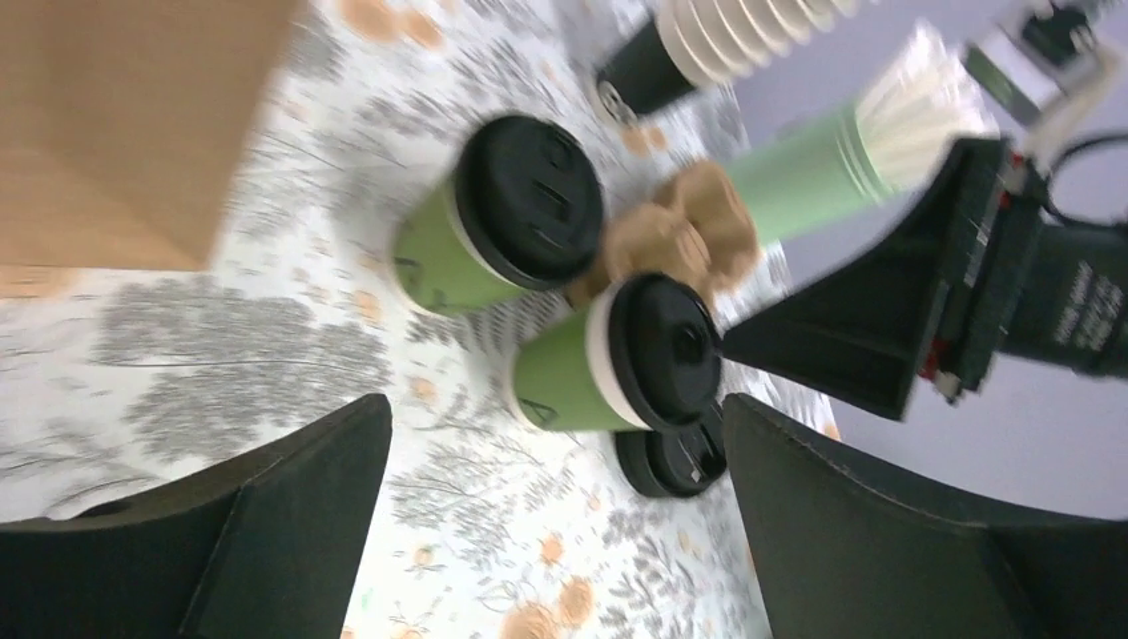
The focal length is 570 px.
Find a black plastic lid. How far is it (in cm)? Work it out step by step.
Location: (527, 183)
Endpoints: (502, 118), (558, 286)
Size in the image = sqrt((558 - 502)**2 + (286 - 118)**2) = 177 px
Actual size ~ 8.2 cm
Distance from the camera = focal length * actual size / size in the image = 570 * 8.2 / 177 = 26.4 cm
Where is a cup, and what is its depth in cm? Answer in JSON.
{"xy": [499, 233], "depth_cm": 25.5}
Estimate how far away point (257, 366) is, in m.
0.279
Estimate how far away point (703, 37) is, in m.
0.427
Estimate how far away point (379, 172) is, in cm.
35.5
